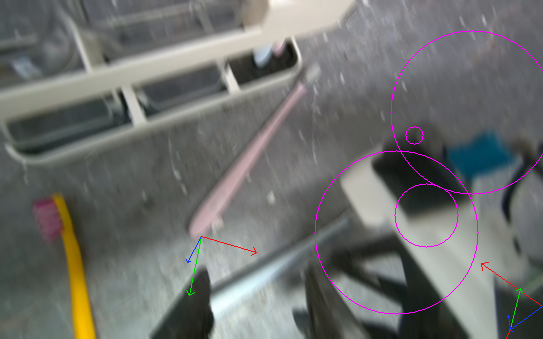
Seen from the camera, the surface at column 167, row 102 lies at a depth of sixteen centimetres.
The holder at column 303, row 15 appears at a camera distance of eleven centimetres.
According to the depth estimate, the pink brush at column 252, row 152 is twenty centimetres from the camera.
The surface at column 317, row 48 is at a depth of twenty-three centimetres.
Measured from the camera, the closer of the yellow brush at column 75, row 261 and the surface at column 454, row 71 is the yellow brush at column 75, row 261.
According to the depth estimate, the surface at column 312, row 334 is nine centimetres from the camera.
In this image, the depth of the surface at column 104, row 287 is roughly sixteen centimetres.
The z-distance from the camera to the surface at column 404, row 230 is ten centimetres.
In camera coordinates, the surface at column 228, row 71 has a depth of eighteen centimetres.
